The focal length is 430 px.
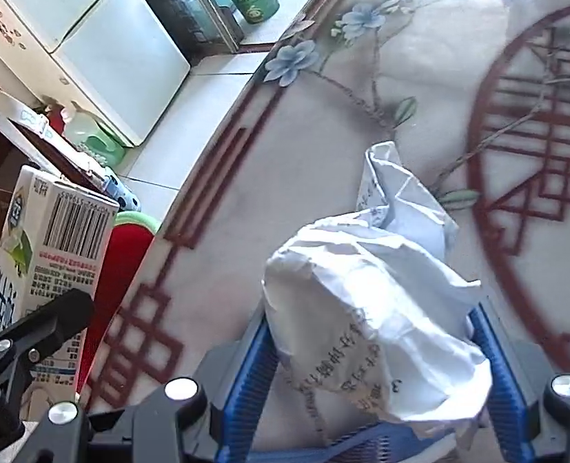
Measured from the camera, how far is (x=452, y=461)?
0.197m

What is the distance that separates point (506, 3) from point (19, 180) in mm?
429

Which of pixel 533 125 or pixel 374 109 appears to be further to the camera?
pixel 374 109

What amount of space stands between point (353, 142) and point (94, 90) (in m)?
1.545

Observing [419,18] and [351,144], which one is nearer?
[351,144]

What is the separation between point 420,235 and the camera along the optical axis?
111 millimetres

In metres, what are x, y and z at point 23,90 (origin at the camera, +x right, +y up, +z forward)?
(-1.300, 0.621, 1.683)

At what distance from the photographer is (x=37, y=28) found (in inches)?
48.67

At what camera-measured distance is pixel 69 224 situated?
161 mm

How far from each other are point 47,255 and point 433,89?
0.987 feet

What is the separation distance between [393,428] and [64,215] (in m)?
0.201

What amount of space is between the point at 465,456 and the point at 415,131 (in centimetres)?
23.2

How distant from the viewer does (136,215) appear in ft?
1.642

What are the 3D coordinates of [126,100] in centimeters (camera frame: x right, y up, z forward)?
(-69.8, 53.1, 166.8)

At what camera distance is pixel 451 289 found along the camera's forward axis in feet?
0.316

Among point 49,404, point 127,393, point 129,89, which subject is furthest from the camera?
point 129,89

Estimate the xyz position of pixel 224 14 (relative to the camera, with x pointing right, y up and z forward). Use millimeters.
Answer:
(-318, 975, 1754)

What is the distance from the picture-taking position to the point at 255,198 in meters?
0.342

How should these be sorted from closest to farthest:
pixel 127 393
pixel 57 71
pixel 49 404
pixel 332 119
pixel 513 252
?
pixel 49 404 → pixel 513 252 → pixel 127 393 → pixel 332 119 → pixel 57 71

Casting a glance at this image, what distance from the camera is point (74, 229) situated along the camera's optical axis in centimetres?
16.3

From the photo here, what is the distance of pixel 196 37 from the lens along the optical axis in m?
1.882

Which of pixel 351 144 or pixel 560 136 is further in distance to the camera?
pixel 351 144

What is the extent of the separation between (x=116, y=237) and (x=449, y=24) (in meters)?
0.472
